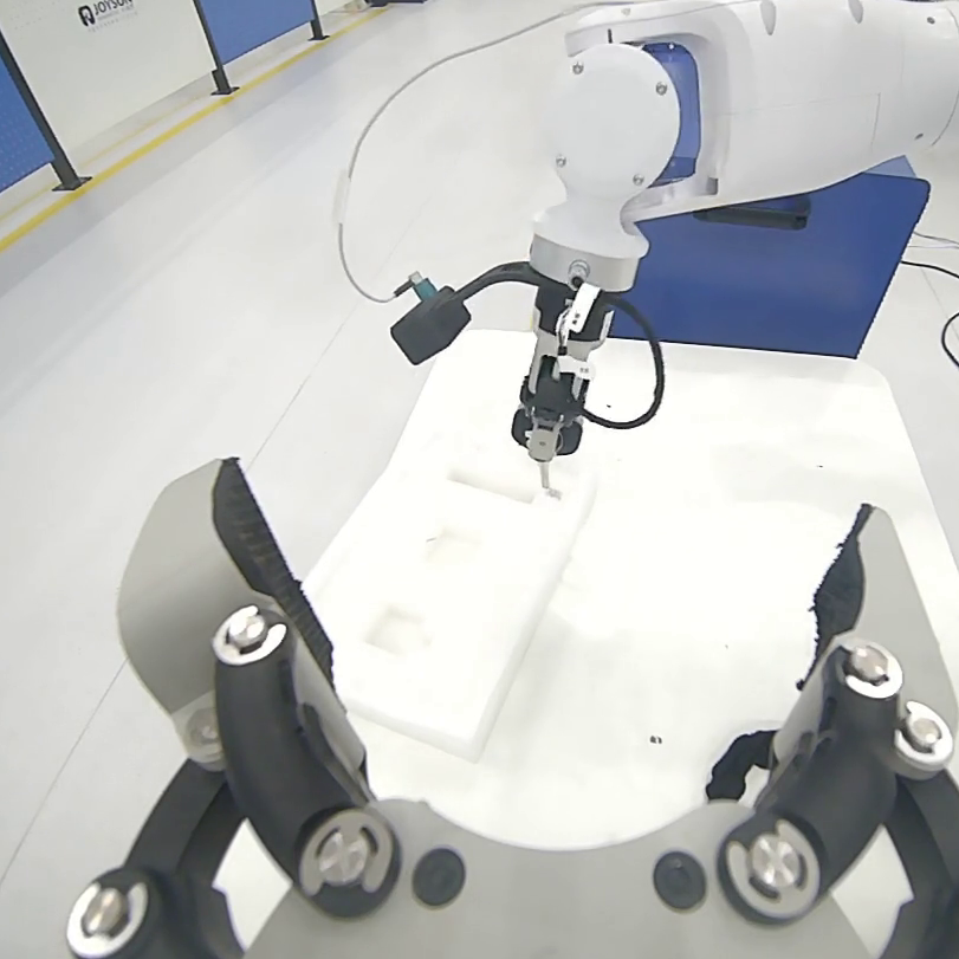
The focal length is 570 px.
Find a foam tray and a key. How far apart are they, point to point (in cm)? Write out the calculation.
Foam tray: at (454, 604), depth ~ 48.5 cm
Key: at (546, 479), depth ~ 57.6 cm
Gap across the image ~ 13.2 cm
Depth gap = 57.6 - 48.5 = 9.1 cm
Distance = sqrt(gap across the image**2 + depth gap**2) = sqrt(13.2**2 + 9.1**2) = 16.0 cm
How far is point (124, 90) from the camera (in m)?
2.87
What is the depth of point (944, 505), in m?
1.37
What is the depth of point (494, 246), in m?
2.20
